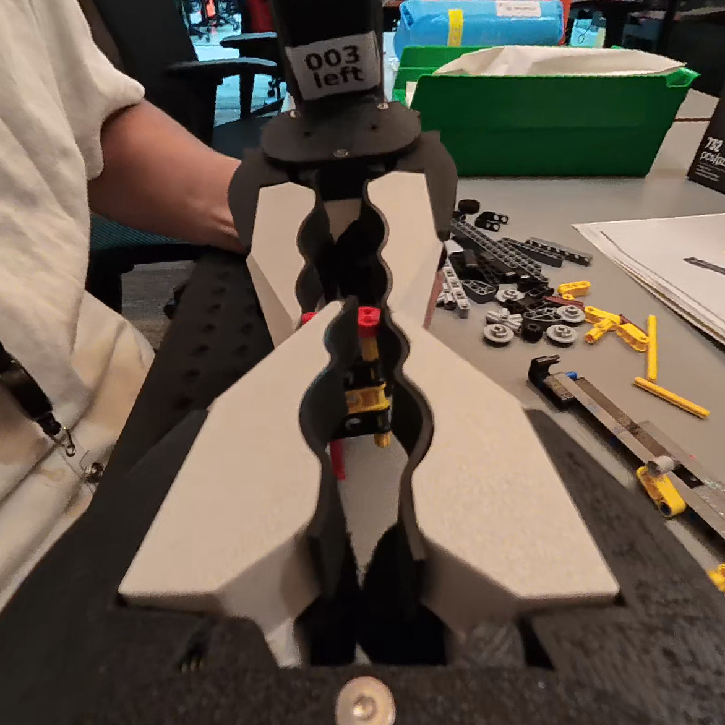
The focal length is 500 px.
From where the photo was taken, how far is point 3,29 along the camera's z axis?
0.851 feet

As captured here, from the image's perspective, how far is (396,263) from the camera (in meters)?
0.17

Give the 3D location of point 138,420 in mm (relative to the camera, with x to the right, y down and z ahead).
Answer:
(-105, 27, 236)

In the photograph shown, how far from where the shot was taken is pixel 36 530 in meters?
0.22

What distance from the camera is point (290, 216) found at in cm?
19.3

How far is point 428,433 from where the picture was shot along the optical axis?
0.09m

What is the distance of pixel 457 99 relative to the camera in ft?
1.64

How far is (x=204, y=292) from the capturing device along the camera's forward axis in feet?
1.07

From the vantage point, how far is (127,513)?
0.08m

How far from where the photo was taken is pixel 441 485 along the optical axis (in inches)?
3.11

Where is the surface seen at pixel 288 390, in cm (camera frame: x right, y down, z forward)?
(-1.5, 0.6, 10.1)

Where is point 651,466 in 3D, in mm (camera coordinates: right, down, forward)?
(127, 45, 215)
